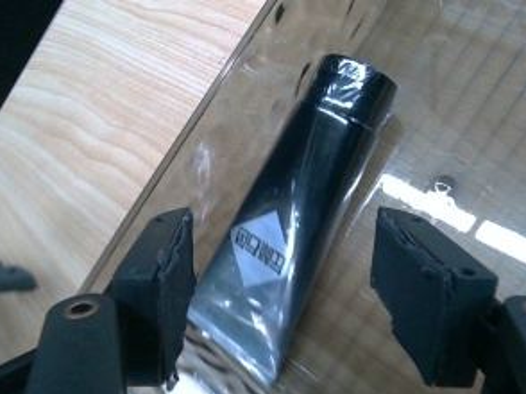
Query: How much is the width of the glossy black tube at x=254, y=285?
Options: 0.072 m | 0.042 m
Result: 0.042 m
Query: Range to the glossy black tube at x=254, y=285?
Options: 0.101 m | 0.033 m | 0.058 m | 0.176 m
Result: 0.176 m
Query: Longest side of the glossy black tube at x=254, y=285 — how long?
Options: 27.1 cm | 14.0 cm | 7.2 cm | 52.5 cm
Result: 14.0 cm
